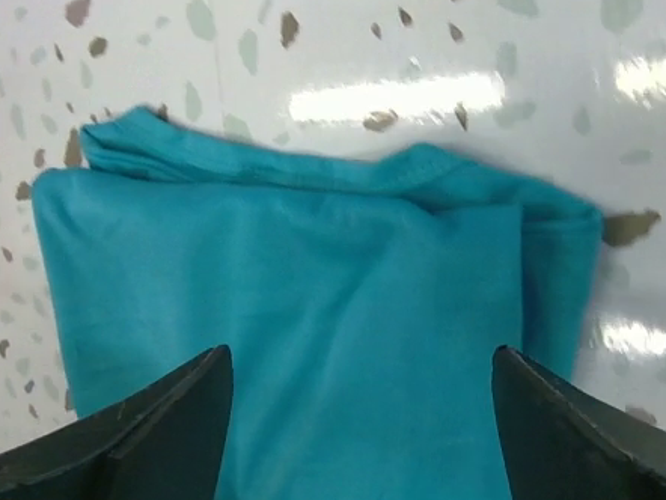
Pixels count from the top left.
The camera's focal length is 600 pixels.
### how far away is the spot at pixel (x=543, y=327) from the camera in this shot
0.189 m

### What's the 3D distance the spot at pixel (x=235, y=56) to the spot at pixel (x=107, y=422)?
0.190 m

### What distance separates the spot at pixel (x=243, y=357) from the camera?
0.254 m

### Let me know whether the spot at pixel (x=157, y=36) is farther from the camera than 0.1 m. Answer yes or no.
yes

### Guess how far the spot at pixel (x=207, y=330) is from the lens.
0.260 m

